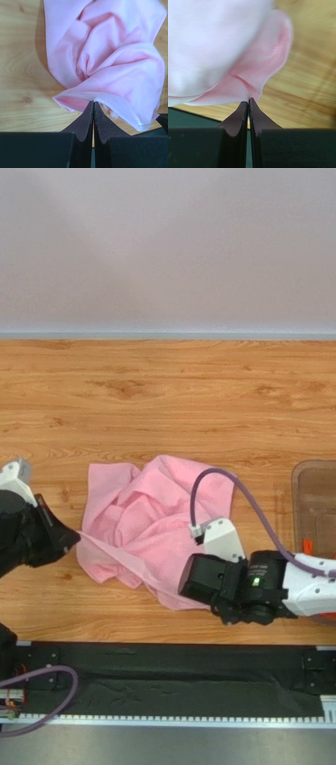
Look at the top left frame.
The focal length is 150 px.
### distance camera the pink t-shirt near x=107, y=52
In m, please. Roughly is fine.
Estimated at 0.28 m.

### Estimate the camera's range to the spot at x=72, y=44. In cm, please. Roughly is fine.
Depth: 26 cm.

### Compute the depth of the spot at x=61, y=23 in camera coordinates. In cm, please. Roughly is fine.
Its depth is about 24 cm.

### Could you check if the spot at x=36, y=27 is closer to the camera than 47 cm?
Yes

